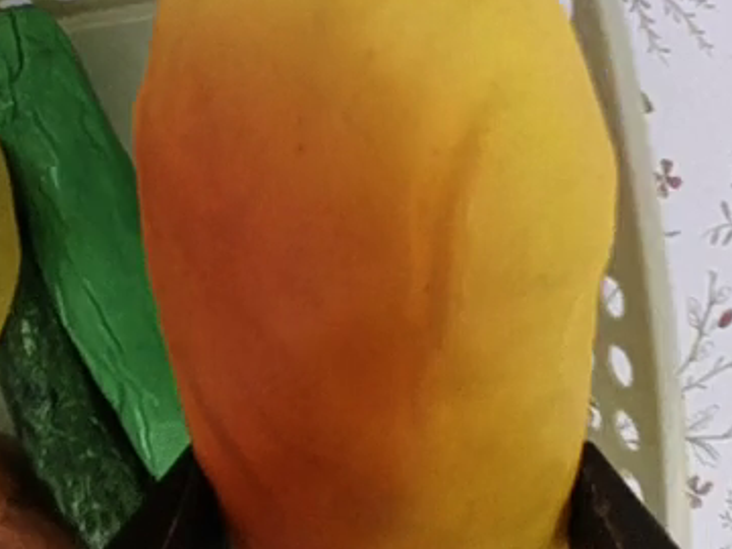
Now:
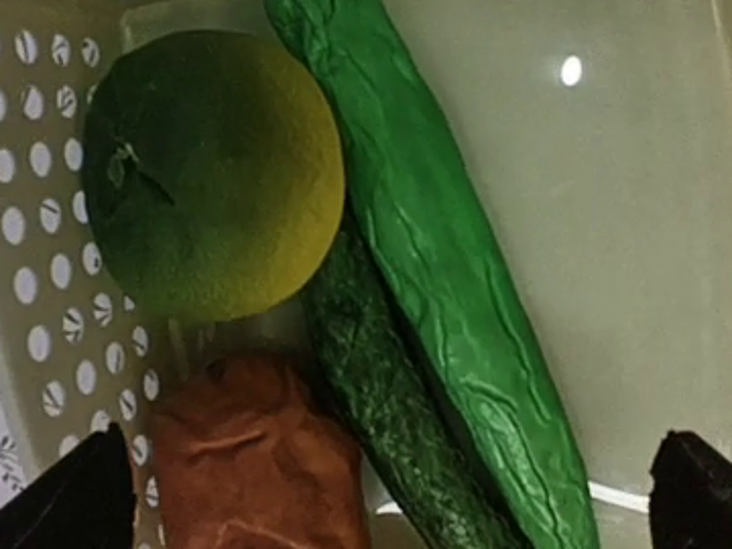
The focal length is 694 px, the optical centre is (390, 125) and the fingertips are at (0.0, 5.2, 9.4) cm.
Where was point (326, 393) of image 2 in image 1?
[36, 485]
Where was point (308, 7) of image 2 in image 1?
out of view
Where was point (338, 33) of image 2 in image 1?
[25, 91]
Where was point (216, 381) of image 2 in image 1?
out of view
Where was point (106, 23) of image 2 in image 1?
out of view
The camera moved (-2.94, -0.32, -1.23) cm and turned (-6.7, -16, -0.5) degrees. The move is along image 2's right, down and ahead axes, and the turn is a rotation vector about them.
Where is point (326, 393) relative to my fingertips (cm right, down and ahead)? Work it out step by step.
Same point in image 1: (36, 485)
Lens distortion: too large to triangulate
Estimated depth ≈ 19.9 cm
Right of the camera ≈ -2.0 cm
Down from the camera ≈ 8.1 cm
Offset = (right, down, depth) - fingertips = (-2.0, 8.1, 19.9) - (0.0, 5.2, 9.4) = (-2.0, 2.9, 10.5) cm
Between the fingers? no
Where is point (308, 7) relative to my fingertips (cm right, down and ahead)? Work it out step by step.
Same point in image 1: out of view, so can't triangulate
Estimated depth ≈ 17.7 cm
Right of the camera = (x - centre x) · depth / focal length = (308 - 390) · 17.7 / 694 = -2.1 cm
Down from the camera = (y - centre y) · depth / focal length = (7 - 125) · 17.7 / 694 = -3.0 cm
Offset = (right, down, depth) - fingertips = (-2.1, -3.0, 17.7) - (0.0, 5.2, 9.4) = (-2.1, -8.2, 8.3) cm
Between the fingers? no
